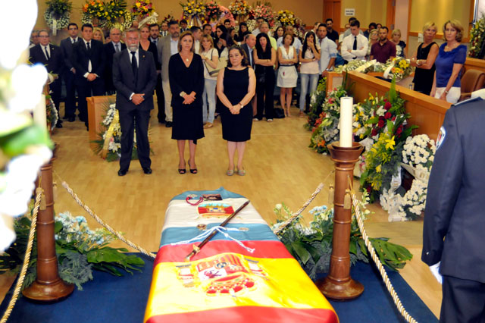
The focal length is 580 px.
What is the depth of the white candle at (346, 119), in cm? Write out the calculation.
Endpoints: (346, 96), (346, 148)
Actual size ≈ 28.0 cm
Size in pixels = 148 − 96 = 52 px
Depth = focal length × actual size ÷ size in pixels = 580 × 28.0 ÷ 52 = 312.3 cm
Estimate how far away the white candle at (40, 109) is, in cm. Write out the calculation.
Endpoints: (42, 93), (44, 127)
Actual size ≈ 15.5 cm
Size in pixels = √((44 − 42)² + (127 − 93)²) = 34 px
Depth = focal length × actual size ÷ size in pixels = 580 × 15.5 ÷ 34 = 264.4 cm
